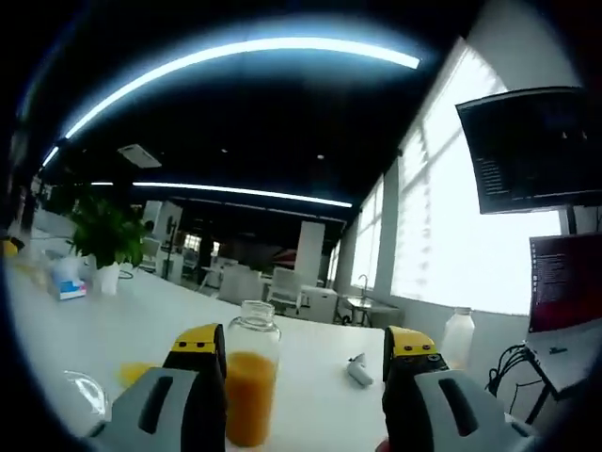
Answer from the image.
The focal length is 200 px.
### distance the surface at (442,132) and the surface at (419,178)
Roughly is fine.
0.6 m

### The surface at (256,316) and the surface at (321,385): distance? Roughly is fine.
0.3 m

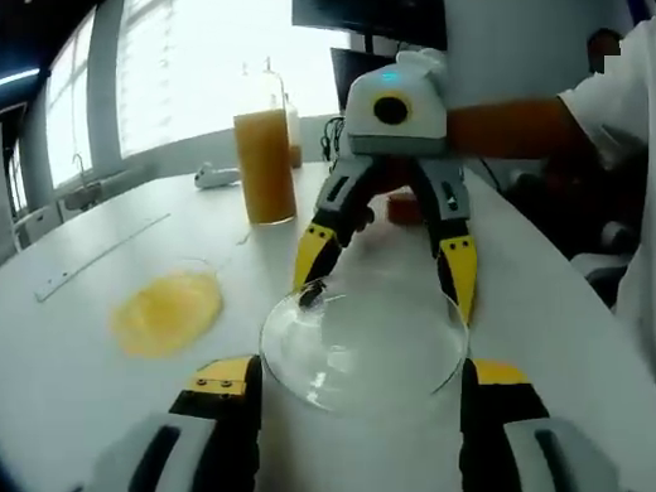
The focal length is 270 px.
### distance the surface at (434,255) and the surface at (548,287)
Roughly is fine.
0.1 m

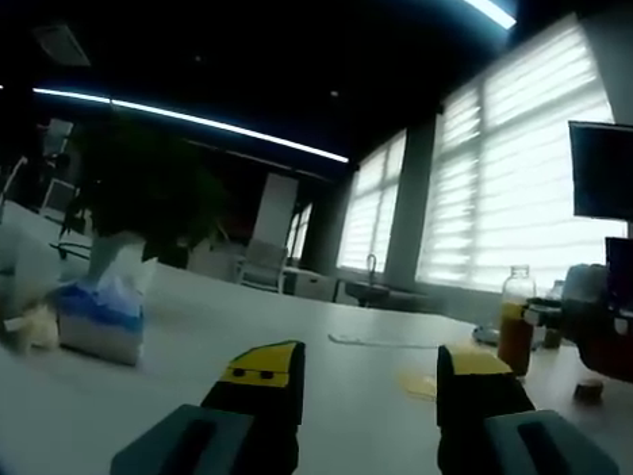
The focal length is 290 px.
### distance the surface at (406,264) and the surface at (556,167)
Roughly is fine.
1.7 m

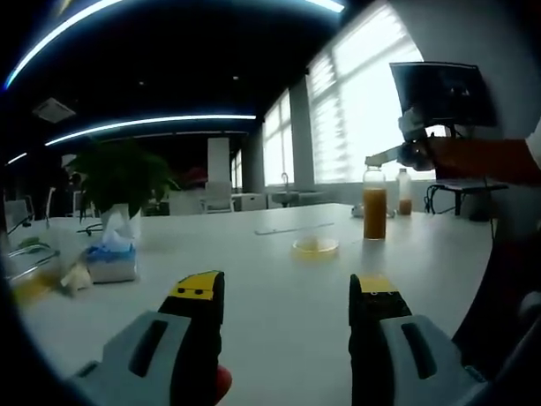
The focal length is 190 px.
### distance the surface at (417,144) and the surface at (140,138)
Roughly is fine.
5.1 m

